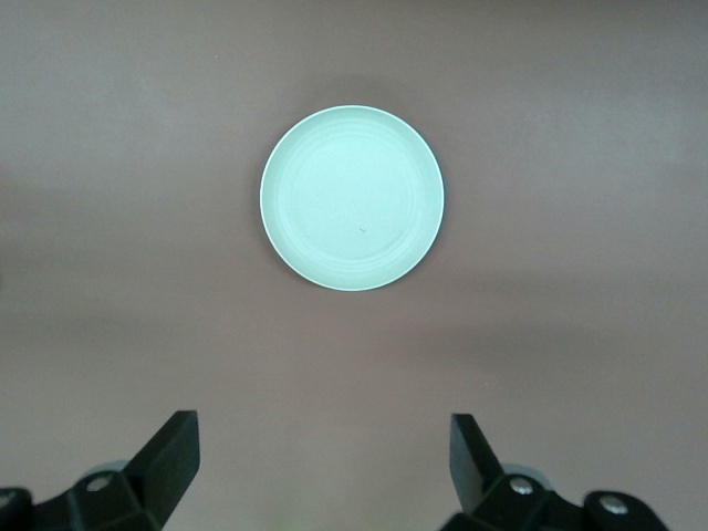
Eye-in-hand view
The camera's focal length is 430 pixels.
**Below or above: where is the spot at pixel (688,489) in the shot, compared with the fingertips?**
below

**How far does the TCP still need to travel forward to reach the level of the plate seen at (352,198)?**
15.5 in

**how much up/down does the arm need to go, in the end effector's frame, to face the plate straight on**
4.0 in up

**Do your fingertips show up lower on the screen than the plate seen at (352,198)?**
yes

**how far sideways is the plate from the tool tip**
0.3 in right

